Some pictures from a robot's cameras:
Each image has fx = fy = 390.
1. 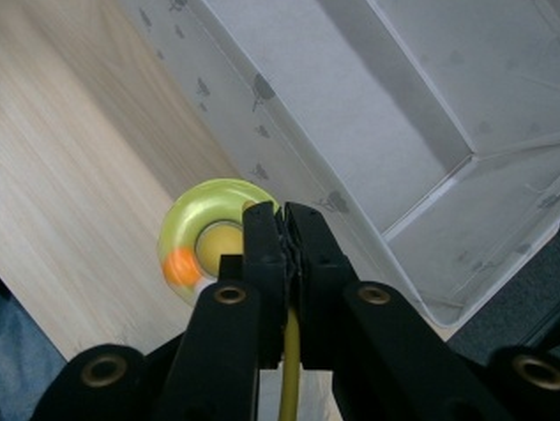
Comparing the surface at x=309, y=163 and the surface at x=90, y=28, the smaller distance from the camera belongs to the surface at x=309, y=163.
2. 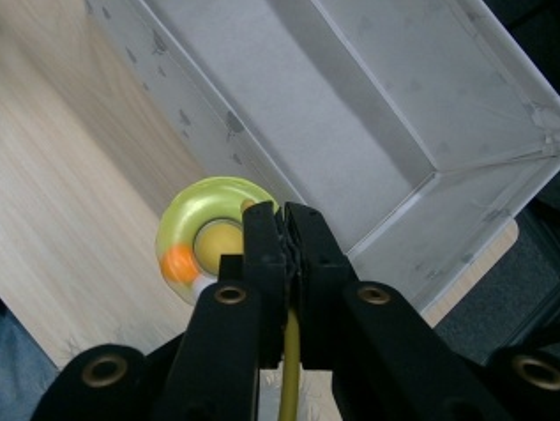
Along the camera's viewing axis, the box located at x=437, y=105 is 50.5 centimetres out.
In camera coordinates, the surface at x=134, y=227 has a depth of 44.6 centimetres.
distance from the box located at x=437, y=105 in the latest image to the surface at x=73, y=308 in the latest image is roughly 50.6 centimetres
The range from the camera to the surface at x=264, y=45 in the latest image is 51.1 centimetres.
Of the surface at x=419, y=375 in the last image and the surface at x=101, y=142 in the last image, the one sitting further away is the surface at x=101, y=142 in the last image.
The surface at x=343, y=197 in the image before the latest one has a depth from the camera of 26.9 centimetres.
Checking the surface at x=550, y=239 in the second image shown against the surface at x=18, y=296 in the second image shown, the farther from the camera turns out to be the surface at x=550, y=239 in the second image shown.
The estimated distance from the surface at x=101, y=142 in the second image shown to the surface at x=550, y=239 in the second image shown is 153.7 centimetres.
